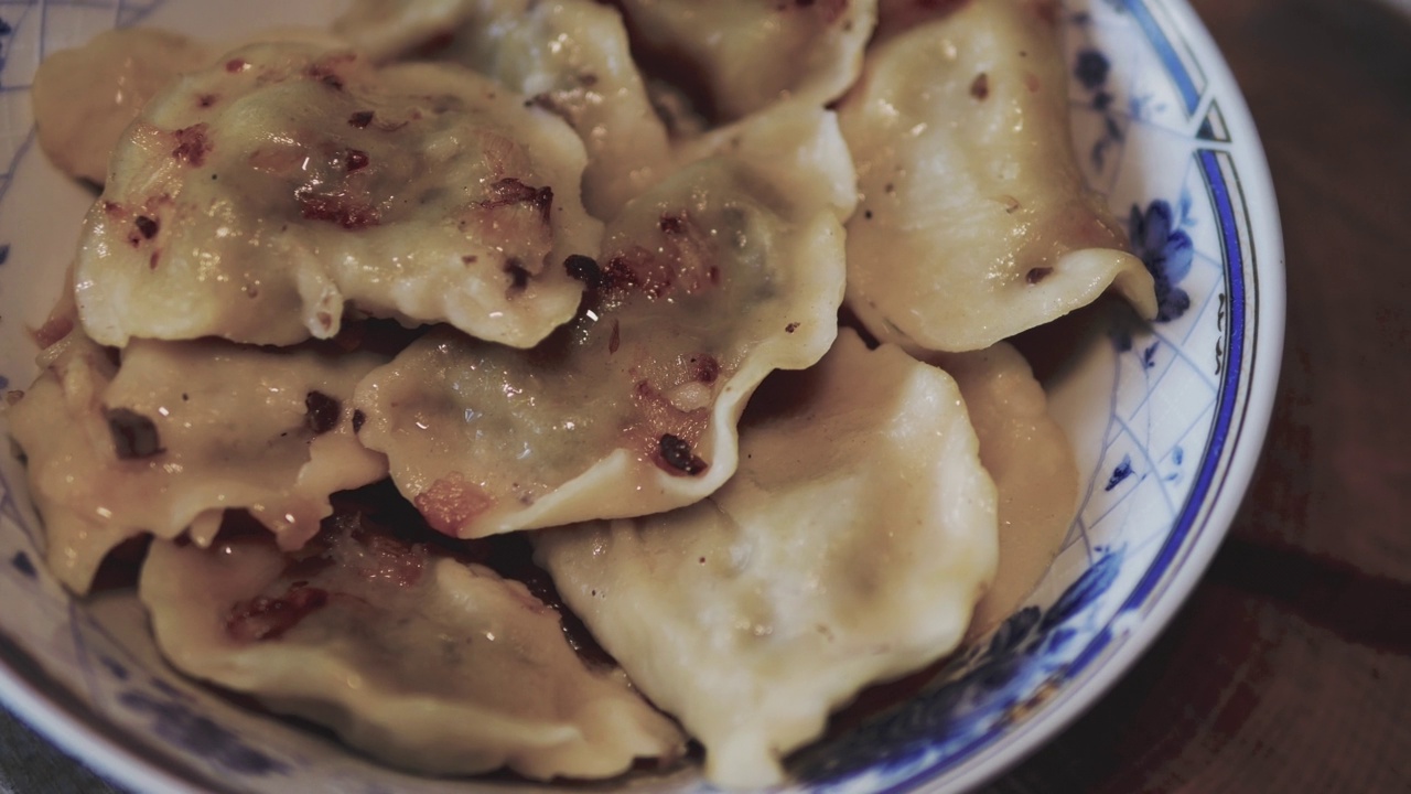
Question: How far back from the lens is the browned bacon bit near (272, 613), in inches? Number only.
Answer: 6.4

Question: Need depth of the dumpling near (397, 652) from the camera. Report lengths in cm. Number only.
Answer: 16.2

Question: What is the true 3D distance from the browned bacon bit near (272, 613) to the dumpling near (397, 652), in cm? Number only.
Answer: 1.7

